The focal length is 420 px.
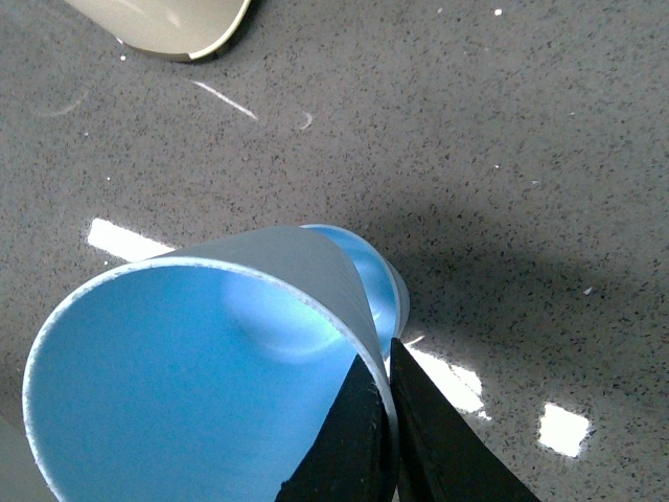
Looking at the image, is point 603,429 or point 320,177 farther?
point 320,177

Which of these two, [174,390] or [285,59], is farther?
[285,59]

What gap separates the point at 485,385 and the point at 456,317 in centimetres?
4.1

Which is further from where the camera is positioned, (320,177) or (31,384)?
(320,177)

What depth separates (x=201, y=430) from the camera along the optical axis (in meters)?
0.125

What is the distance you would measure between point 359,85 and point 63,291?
0.298 m

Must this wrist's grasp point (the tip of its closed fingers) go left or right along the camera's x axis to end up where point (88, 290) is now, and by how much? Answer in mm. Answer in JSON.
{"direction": "left", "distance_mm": 56}

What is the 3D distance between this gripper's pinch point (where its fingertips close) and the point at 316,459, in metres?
0.040

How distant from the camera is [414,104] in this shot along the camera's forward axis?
0.261m

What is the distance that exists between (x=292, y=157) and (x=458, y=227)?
0.122m

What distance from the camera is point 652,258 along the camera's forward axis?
0.210 metres

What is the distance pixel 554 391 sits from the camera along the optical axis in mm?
222

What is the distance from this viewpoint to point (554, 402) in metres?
0.221

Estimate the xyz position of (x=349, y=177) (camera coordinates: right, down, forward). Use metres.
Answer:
(0.009, -0.051, 0.272)

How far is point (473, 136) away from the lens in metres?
0.247

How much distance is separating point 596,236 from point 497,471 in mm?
201

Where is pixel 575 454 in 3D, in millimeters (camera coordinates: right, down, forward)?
(126, 104, 216)

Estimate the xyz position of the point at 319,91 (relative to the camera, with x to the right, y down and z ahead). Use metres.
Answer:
(-0.011, -0.113, 0.285)

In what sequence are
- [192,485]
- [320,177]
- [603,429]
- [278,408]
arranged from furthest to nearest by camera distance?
[320,177]
[603,429]
[278,408]
[192,485]

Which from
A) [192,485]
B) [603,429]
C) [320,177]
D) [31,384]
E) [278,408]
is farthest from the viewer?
[320,177]

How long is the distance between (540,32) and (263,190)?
196 millimetres

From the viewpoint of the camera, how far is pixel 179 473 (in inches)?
4.29

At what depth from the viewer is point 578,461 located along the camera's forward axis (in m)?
0.215

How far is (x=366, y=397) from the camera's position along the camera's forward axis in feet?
0.252

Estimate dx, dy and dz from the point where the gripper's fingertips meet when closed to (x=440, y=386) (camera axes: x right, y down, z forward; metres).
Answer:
(0.054, 0.053, 0.142)

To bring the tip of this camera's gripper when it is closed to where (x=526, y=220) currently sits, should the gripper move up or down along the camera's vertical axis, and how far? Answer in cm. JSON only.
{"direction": "up", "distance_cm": 4.3}

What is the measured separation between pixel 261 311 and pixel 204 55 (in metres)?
0.219
